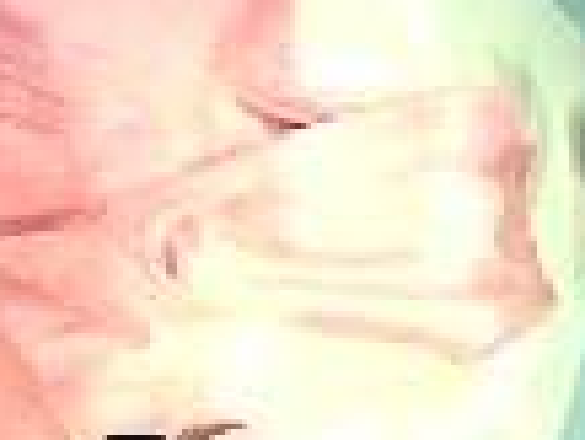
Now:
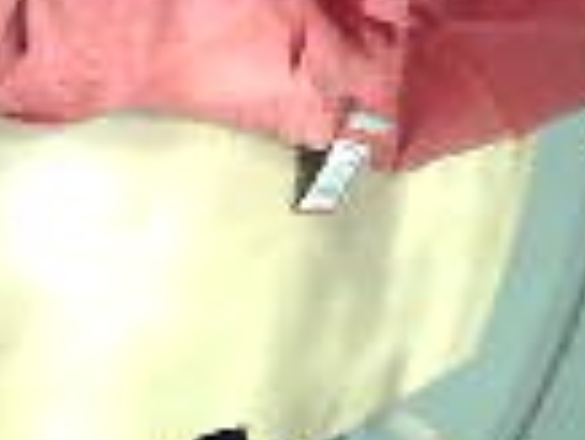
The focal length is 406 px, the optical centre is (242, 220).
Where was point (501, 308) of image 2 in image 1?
out of view
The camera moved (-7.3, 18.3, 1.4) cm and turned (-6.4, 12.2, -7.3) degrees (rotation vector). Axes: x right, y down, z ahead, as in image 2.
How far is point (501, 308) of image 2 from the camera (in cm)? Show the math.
Match in image 1: out of view, so can't triangulate
Depth by eye ≈ 108.9 cm
